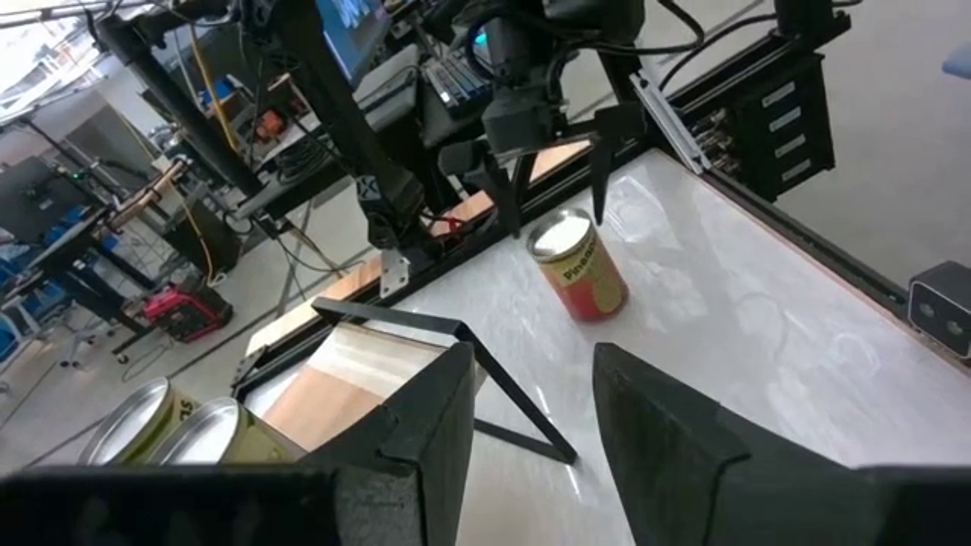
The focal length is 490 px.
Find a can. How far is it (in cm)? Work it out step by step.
Location: (565, 243)
Opposite edges: (549, 282), (605, 252)
Size in the image = √((605 − 549)² + (282 − 252)²) = 64 px
Real size ≈ 5.9 cm
Distance from the camera = focal length × real size ÷ size in the image = 490 × 5.9 ÷ 64 = 45.2 cm
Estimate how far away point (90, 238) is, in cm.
357.3
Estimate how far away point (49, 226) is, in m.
3.399
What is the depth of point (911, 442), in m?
0.295
